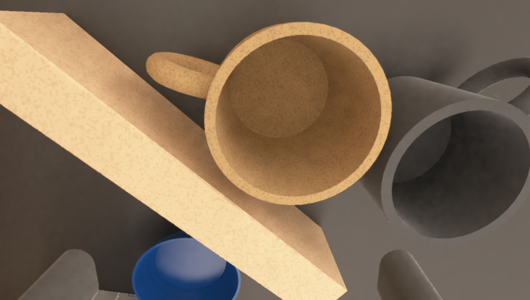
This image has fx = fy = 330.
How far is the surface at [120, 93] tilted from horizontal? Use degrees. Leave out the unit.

90

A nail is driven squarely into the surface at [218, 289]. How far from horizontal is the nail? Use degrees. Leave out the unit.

26

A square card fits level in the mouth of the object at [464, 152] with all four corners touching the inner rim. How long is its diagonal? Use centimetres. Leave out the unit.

6.4

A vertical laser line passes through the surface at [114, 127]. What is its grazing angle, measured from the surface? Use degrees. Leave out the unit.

90

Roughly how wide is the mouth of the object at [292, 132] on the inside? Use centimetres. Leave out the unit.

6.6

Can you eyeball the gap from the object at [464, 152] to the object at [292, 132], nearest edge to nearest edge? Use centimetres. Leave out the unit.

0.6

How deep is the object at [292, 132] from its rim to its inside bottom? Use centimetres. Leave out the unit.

6.3

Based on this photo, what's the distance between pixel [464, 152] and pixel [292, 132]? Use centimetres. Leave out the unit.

10.0

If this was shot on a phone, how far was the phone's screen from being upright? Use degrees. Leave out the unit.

68

